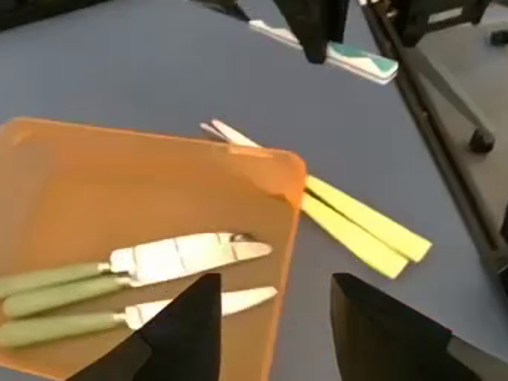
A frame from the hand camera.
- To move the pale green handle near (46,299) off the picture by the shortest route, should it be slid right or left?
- left
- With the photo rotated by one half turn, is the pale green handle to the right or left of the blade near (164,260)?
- right
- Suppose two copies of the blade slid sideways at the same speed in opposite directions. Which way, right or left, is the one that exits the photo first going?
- left
